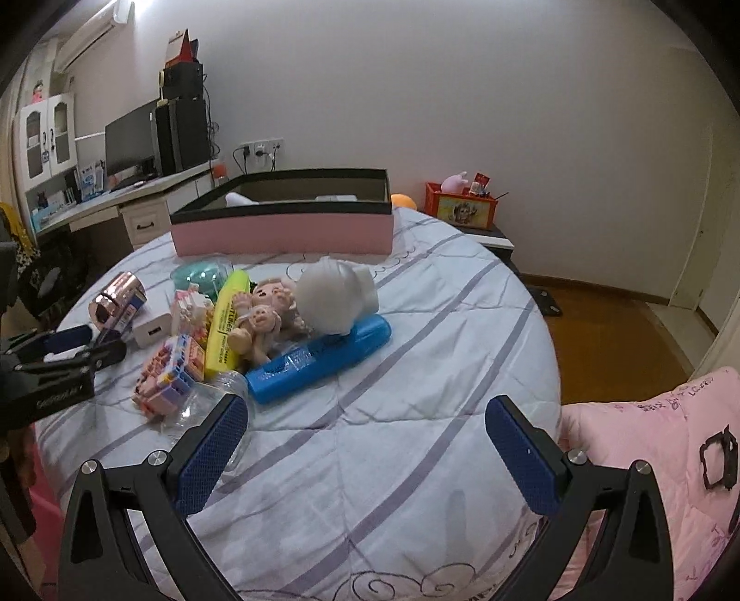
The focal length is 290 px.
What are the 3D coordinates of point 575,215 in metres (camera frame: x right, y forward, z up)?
(1.314, 1.328, 0.627)

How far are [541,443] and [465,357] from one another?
113 mm

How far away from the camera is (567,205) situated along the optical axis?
51.05 inches

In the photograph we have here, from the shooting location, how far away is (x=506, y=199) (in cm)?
133.0

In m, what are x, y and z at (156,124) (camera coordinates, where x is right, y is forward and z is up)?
(-0.929, 0.796, 0.861)

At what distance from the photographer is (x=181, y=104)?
2.676 ft

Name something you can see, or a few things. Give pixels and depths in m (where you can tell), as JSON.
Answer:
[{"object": "red crate", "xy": [462, 208], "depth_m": 1.190}, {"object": "blue marker", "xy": [319, 356], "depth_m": 0.170}, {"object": "white plush", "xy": [333, 296], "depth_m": 0.163}, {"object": "clear plastic shell", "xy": [212, 393]}]

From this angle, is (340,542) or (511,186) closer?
(340,542)

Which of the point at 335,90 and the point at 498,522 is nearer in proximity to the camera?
the point at 498,522

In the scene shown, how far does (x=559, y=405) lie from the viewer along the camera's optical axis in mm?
152

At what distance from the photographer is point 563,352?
113.5cm

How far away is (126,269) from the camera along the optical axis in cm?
28.6

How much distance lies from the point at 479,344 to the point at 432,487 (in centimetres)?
11.0

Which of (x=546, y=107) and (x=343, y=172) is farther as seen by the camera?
(x=546, y=107)

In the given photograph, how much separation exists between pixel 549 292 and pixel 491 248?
0.786 m

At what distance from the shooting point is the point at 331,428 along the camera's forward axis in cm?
14.3

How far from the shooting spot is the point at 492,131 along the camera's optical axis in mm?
1112

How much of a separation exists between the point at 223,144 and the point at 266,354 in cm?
154.5
